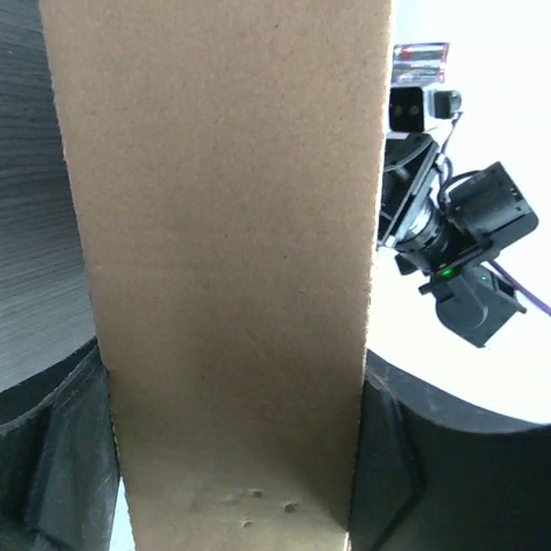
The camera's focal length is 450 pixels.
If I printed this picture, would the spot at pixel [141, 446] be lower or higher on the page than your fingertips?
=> lower
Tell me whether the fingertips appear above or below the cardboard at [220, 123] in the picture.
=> below
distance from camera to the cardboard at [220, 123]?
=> 0.076 meters
